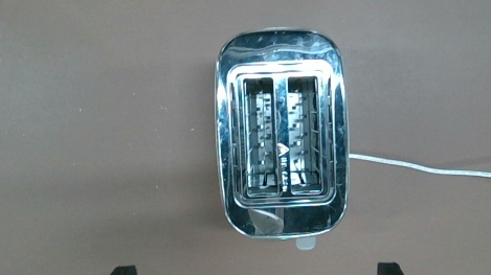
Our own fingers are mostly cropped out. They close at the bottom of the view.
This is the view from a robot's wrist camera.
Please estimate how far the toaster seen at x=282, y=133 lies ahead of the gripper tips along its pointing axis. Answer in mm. 318mm
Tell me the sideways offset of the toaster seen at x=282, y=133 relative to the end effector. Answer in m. right by 0.010m
